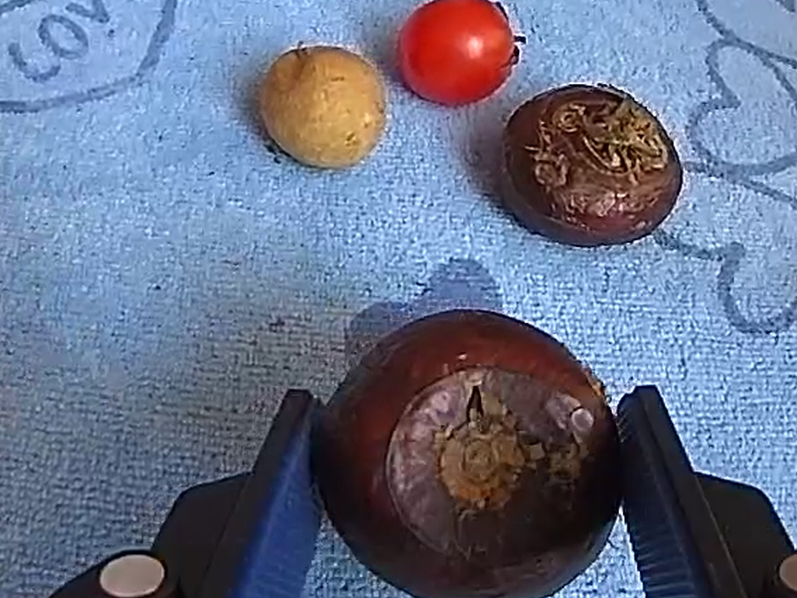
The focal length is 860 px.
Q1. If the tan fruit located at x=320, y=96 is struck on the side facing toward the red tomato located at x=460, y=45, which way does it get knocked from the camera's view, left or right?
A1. left

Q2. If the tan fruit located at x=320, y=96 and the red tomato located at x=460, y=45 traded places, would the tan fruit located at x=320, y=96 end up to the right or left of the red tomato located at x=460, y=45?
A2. right

